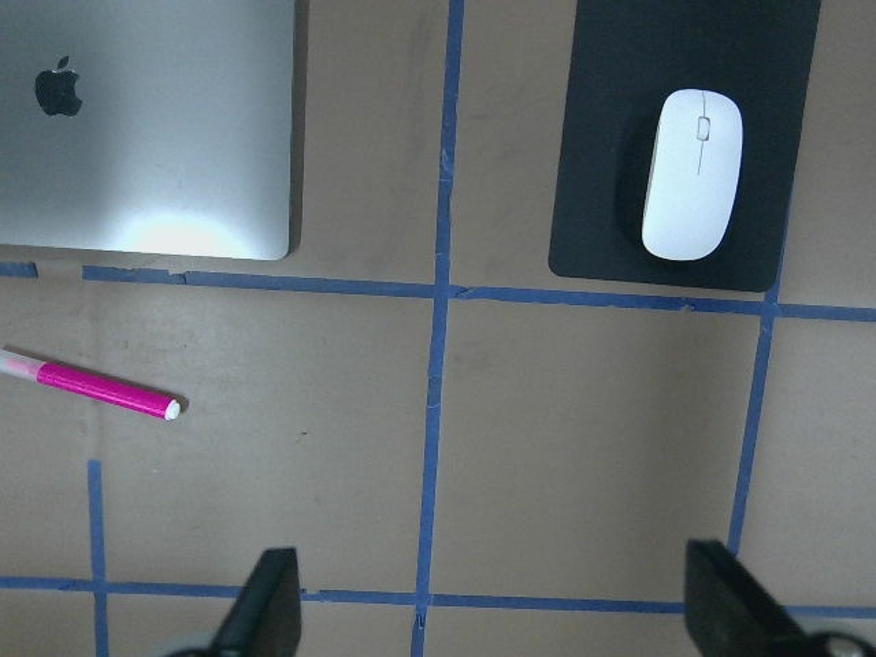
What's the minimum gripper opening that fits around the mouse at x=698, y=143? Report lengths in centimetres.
5.9 centimetres.
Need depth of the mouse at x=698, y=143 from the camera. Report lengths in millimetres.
415 millimetres.
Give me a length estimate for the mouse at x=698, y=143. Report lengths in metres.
0.112 metres.
